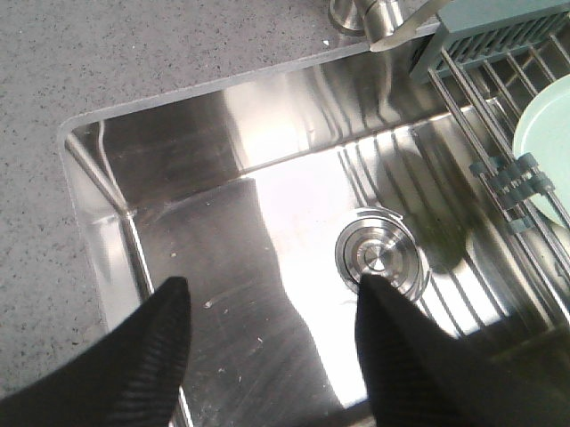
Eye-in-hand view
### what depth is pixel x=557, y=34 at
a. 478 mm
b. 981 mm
a

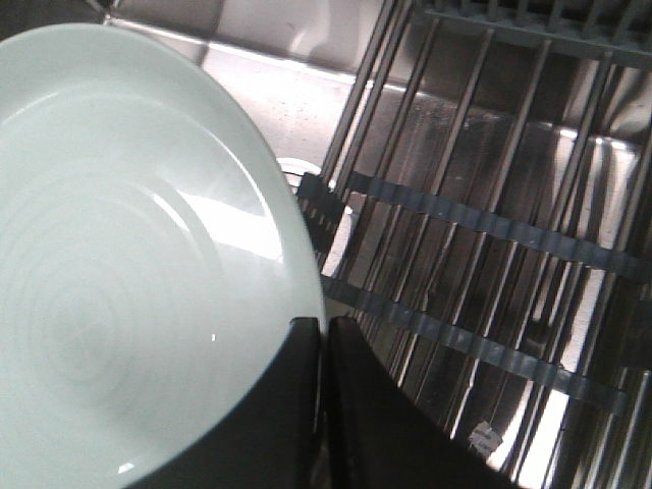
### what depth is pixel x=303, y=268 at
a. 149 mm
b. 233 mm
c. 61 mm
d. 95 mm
a

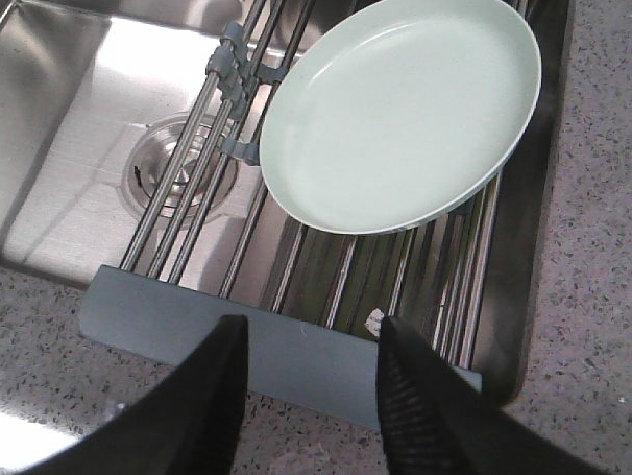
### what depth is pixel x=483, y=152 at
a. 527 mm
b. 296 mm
b

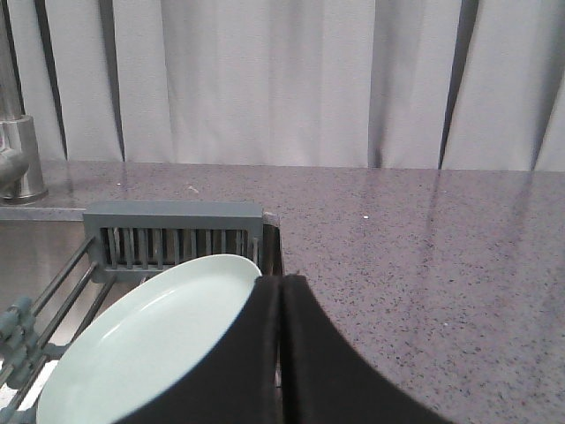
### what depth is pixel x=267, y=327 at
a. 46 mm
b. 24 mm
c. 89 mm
c

